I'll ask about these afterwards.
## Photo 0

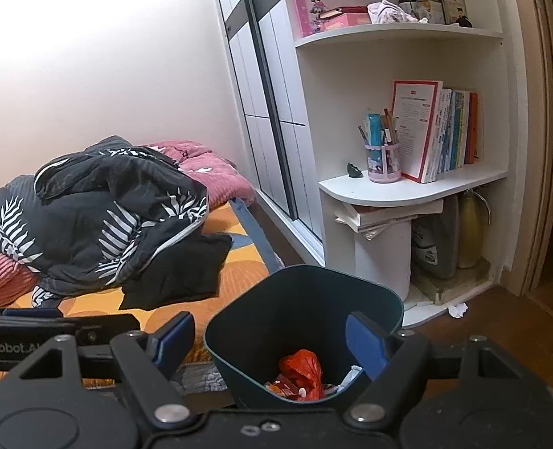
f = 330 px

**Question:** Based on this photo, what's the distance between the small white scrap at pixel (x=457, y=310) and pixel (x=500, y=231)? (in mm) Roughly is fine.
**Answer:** 304 mm

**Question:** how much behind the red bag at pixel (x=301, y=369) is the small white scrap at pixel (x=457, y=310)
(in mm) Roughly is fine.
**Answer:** 457 mm

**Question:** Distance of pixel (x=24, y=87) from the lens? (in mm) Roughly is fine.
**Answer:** 1435 mm

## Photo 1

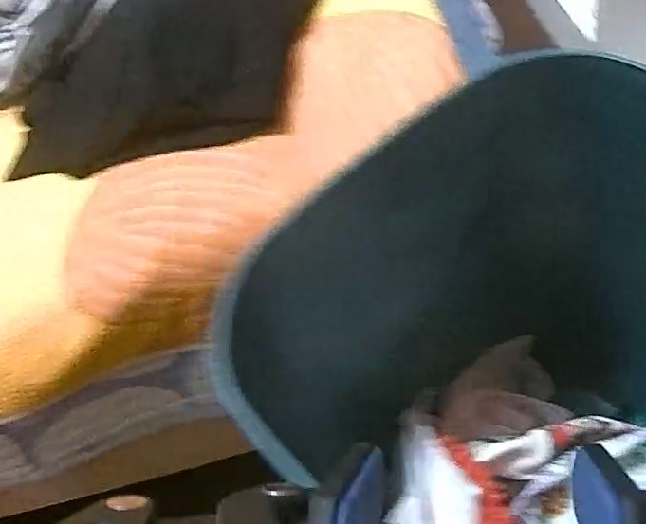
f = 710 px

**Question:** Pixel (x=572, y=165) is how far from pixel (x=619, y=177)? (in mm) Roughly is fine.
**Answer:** 25 mm

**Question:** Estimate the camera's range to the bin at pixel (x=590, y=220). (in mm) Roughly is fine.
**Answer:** 357 mm

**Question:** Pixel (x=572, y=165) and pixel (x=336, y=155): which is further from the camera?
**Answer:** pixel (x=336, y=155)

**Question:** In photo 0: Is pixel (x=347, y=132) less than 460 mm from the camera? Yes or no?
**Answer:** no

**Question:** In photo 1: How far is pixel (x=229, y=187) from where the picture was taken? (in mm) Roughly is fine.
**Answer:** 400 mm

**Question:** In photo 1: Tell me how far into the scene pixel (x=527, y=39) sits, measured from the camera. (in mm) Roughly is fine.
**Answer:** 1038 mm

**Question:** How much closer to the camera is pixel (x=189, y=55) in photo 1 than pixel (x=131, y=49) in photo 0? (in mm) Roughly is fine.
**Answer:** 1162 mm

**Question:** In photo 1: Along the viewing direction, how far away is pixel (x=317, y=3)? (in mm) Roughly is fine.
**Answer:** 469 mm

